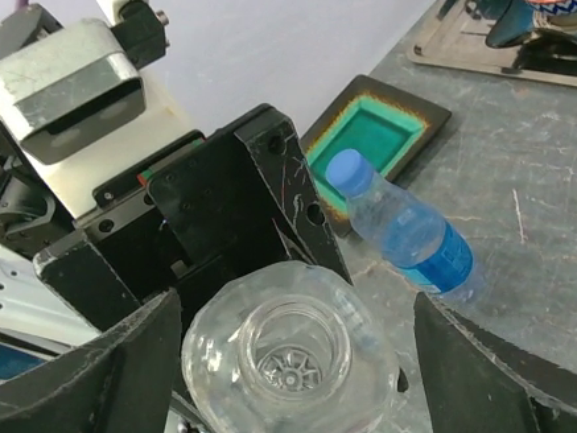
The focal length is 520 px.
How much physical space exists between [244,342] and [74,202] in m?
0.091

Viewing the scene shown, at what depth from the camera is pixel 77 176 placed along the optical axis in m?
0.195

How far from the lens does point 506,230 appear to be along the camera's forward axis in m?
0.524

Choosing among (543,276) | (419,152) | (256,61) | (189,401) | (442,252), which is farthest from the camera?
(256,61)

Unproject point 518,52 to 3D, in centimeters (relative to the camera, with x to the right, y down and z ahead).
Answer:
(28.5, -20.3, 63.3)

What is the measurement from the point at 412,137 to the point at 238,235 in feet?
1.576

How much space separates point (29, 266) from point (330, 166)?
0.319 meters

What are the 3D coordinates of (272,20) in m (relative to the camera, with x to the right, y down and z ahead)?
(-0.023, -0.292, 0.780)

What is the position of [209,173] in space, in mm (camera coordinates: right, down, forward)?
(-31, -17, 207)

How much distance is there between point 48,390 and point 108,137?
5.19 inches

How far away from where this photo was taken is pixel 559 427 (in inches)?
2.45

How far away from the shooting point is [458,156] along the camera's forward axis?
0.613 meters

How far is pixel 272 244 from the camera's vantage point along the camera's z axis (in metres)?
0.237

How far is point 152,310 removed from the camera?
5.01 inches

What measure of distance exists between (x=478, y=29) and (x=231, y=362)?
68.0 cm

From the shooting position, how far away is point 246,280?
7.02 inches

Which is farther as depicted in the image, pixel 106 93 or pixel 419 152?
pixel 419 152

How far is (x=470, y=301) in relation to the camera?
20.05 inches

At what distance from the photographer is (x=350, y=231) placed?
2.085ft

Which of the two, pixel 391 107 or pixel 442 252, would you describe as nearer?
pixel 442 252

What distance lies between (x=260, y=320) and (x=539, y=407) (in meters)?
0.100

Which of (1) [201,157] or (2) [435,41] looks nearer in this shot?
(1) [201,157]

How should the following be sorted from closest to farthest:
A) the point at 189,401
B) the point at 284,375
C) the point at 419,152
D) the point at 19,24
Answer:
the point at 284,375 → the point at 189,401 → the point at 19,24 → the point at 419,152
